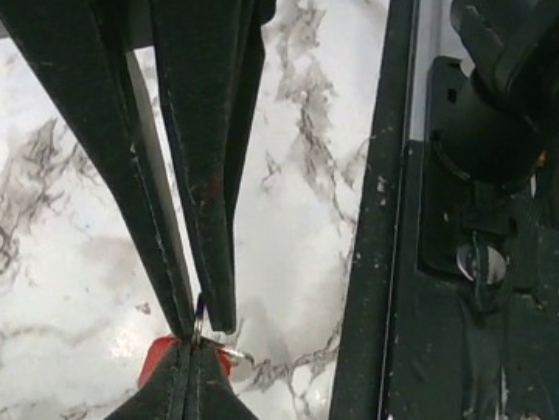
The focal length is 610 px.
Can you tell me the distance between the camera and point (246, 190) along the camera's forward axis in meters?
0.388

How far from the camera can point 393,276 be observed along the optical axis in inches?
14.65

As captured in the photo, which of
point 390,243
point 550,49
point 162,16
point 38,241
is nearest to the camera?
point 162,16

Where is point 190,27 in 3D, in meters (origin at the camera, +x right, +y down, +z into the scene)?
(-0.015, -0.031, 0.106)

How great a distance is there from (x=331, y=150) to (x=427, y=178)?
0.215 ft

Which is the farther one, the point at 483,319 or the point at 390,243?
the point at 390,243

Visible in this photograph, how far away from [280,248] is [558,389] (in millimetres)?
172

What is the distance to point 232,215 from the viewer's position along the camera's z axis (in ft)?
0.425

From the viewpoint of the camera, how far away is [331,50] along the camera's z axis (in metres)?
0.489

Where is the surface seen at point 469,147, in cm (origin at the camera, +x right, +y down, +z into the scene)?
(11.7, -3.8, 39.7)

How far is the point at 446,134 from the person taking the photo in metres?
0.418

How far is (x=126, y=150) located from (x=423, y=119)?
37.3cm

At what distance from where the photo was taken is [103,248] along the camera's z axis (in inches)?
13.51

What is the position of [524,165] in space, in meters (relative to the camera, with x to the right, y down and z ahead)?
(0.149, -0.026, 0.394)

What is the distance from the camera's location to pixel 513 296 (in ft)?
1.213

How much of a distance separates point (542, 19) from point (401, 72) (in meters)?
0.187

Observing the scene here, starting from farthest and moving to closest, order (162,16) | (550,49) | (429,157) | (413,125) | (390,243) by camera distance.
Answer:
(413,125) > (429,157) > (390,243) > (550,49) > (162,16)

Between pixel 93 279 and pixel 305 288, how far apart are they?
0.120 m

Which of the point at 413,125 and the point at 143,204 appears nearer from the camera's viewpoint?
the point at 143,204

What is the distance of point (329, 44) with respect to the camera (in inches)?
19.44

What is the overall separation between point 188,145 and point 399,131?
13.82 inches

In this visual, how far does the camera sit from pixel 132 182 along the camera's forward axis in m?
0.120

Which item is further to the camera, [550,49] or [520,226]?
[520,226]
